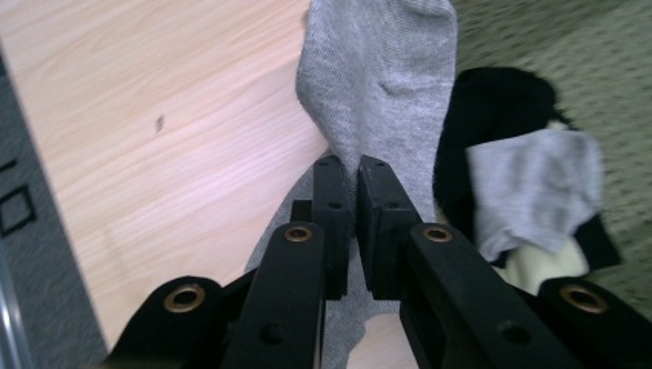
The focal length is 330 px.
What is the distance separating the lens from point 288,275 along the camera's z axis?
0.063 metres

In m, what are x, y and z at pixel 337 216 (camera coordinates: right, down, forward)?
(0.003, 0.008, 0.086)

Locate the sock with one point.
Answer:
(380,85)

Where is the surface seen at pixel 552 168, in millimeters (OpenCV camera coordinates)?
(151, -11, 221)

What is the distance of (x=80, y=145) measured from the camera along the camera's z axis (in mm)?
304

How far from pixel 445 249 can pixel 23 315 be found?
122.6 cm

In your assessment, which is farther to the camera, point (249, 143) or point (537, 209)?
point (249, 143)

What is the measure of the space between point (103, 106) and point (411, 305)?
34.2cm

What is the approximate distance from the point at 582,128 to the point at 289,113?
0.834 feet

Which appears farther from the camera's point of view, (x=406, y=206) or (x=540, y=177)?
(x=540, y=177)

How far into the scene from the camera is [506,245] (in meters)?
0.229

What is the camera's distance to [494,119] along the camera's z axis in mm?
263

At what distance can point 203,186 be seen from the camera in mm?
291

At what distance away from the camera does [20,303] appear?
903mm

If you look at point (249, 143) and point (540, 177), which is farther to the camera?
point (249, 143)

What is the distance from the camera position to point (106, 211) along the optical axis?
0.289 meters

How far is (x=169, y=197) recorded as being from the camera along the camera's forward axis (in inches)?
11.41

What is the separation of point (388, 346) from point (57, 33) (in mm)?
428
